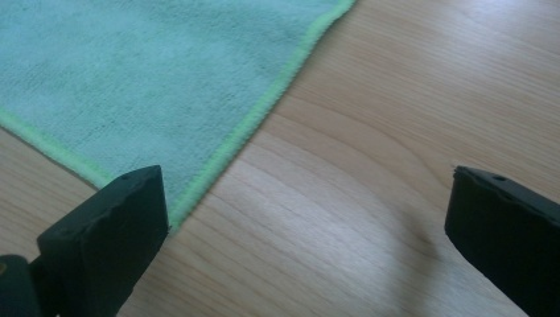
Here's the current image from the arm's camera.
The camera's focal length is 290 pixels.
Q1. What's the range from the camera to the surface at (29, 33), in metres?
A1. About 0.157 metres.

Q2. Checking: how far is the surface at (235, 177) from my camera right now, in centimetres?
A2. Maybe 11.6 centimetres.

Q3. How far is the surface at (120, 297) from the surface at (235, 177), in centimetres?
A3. That's roughly 6.0 centimetres.

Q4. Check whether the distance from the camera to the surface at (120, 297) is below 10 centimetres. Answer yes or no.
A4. Yes

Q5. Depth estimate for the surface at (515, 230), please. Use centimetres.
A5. Around 6.4 centimetres.

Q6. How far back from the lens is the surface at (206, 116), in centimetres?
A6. Close to 13.0 centimetres.

